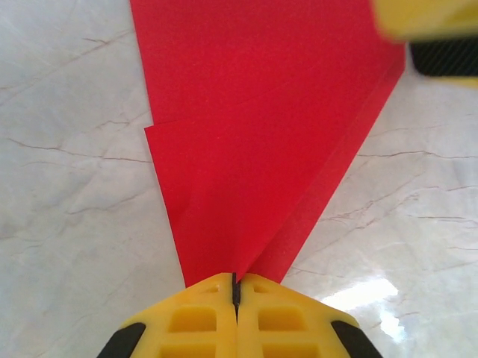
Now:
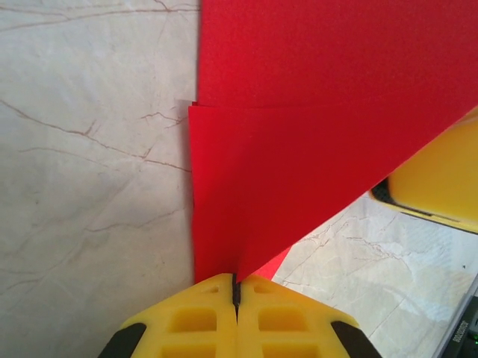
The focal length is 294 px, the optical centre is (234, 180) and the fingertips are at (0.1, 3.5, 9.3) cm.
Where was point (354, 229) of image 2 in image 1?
[436, 204]
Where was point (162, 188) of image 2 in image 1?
[120, 178]
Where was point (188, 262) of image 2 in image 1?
[155, 239]
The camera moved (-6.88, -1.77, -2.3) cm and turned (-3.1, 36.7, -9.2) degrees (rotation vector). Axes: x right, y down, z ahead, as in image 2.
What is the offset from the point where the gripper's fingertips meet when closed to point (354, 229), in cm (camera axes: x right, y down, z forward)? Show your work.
Same point in image 1: (436, 204)
Lens distortion: small
Without the rotation = (436, 204) rotated by (3.1, -36.7, 9.2) degrees = (219, 197)
Parallax in x = 219 - 354 = -135 px
Pixels from centre = 219 - 234 = -15 px
Depth = (focal length * move right - pixels from centre * move ahead) / parallax = (294 * (-6.88) - (-15) * (-2.3)) / (-135) = (-2022.72 - 34.5) / (-135) = -2057.22 / (-135) = 15.2 cm
Right of the camera = (x - centre x) * depth / focal length = (354 - 234) * 15.2 / 294 = 6.2 cm
Down from the camera = (y - centre y) * depth / focal length = (229 - 180) * 15.2 / 294 = 2.5 cm
From the fingertips = (right, down, depth) - fingertips = (6.2, 2.5, 15.2) - (0.1, 3.5, 9.3) = (6.1, -1.0, 5.9) cm
Would closing now pinch that exact spot? no
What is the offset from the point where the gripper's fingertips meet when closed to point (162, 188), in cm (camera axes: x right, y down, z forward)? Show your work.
Same point in image 1: (120, 178)
Lens distortion: small
Without the rotation = (120, 178) rotated by (3.1, -36.7, 9.2) degrees = (-229, 98)
Parallax in x = -229 - 162 = -391 px
Pixels from centre = -229 - 234 = -463 px
Depth = (focal length * move right - pixels from centre * move ahead) / parallax = (294 * (-6.88) - (-463) * (-2.3)) / (-391) = (-2022.72 - 1064.9) / (-391) = -3087.62 / (-391) = 7.9 cm
Right of the camera = (x - centre x) * depth / focal length = (162 - 234) * 7.9 / 294 = -1.9 cm
Down from the camera = (y - centre y) * depth / focal length = (188 - 180) * 7.9 / 294 = 0.2 cm
From the fingertips = (right, down, depth) - fingertips = (-1.9, 0.2, 7.9) - (0.1, 3.5, 9.3) = (-2.0, -3.3, -1.4) cm
Would closing now pinch that exact spot? no
